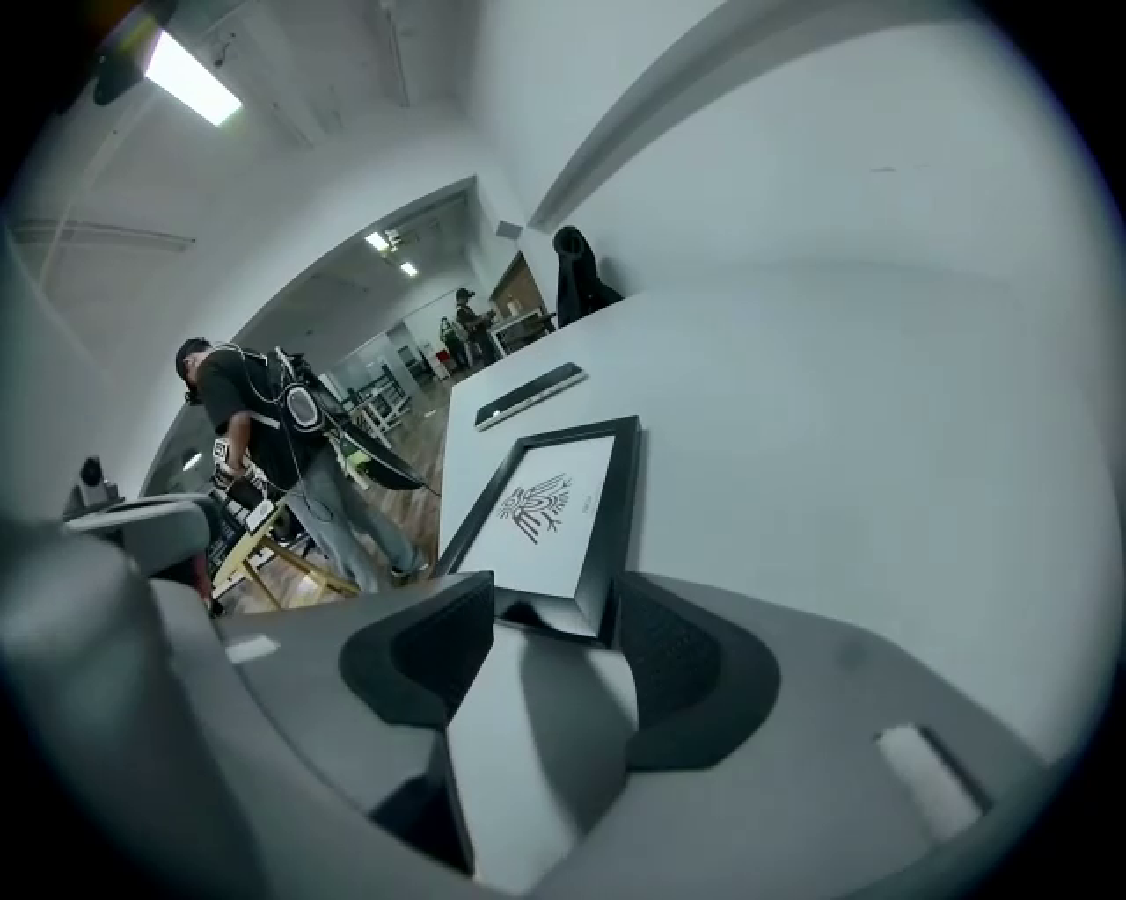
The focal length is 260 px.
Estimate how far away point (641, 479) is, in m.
0.154
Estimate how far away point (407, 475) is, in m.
1.054
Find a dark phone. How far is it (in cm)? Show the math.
Location: (532, 394)
Endpoints: (476, 421), (581, 368)
Apparent size = √((581 - 476)² + (421 - 368)²) = 118 px
Physical size ≈ 15.4 cm
Depth = focal length · physical size / apparent size = 260 · 15.4 / 118 = 33.9 cm
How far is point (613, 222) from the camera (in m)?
1.235
